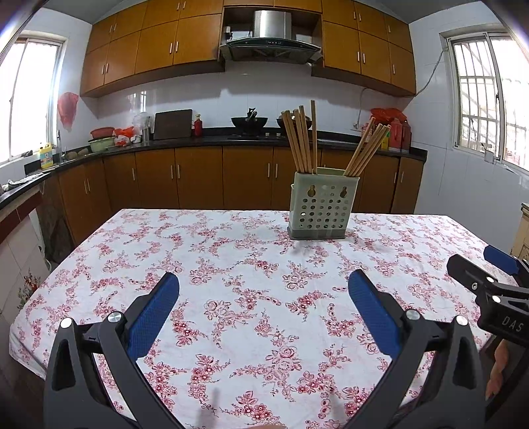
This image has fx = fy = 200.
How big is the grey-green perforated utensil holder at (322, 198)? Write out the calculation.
Physical span ≈ 15.6 cm
Edges: (320, 239), (326, 168)
Apparent span = sqrt((326 - 320)^2 + (239 - 168)^2) = 71 px
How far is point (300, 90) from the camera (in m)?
1.78
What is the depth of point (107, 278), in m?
0.26
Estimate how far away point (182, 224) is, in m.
0.46
